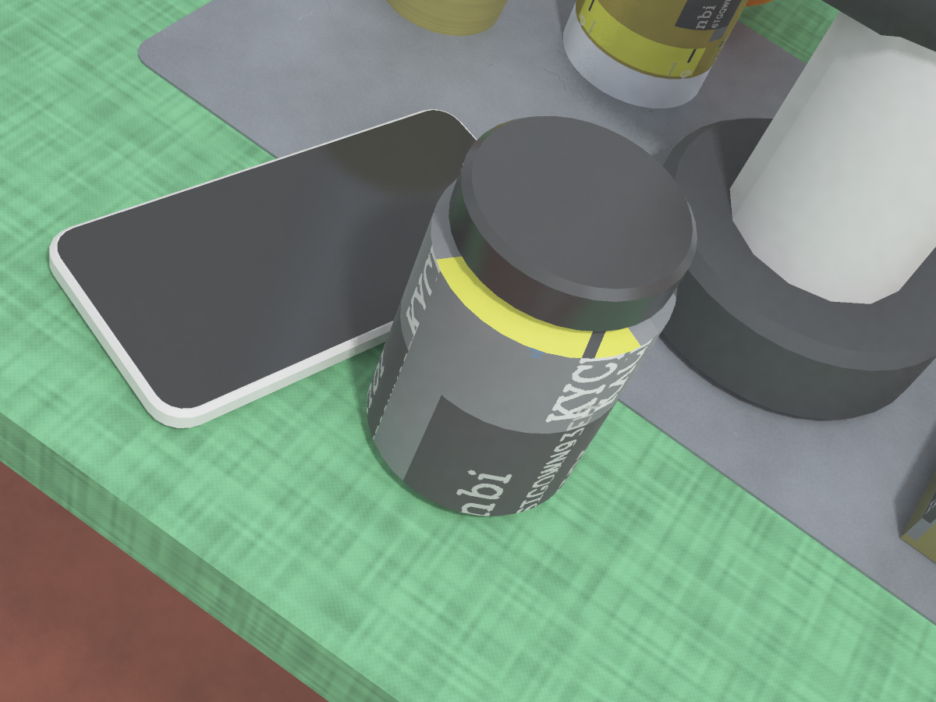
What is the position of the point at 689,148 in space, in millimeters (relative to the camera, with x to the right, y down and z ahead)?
(73, -67, 422)

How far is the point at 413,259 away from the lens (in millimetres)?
395

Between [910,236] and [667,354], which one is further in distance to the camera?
[667,354]

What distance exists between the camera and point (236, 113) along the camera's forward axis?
1.392 ft

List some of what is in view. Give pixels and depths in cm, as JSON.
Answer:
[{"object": "phone", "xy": [261, 267], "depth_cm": 37.7}]

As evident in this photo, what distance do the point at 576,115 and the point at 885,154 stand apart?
0.14m

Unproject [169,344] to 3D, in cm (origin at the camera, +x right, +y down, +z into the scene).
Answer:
(-8.2, -0.2, 35.1)

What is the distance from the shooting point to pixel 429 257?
30.5cm

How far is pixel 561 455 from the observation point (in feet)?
1.09

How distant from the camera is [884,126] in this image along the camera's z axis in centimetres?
34.9

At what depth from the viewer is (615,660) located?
0.34 m

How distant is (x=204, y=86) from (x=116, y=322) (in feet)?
0.37

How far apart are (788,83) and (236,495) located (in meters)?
0.30

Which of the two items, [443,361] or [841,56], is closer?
[443,361]

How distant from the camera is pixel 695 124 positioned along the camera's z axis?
48.9 cm

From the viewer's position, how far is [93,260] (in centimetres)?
36.2

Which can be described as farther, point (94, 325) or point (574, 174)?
point (94, 325)

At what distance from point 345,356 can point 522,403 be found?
3.19 inches
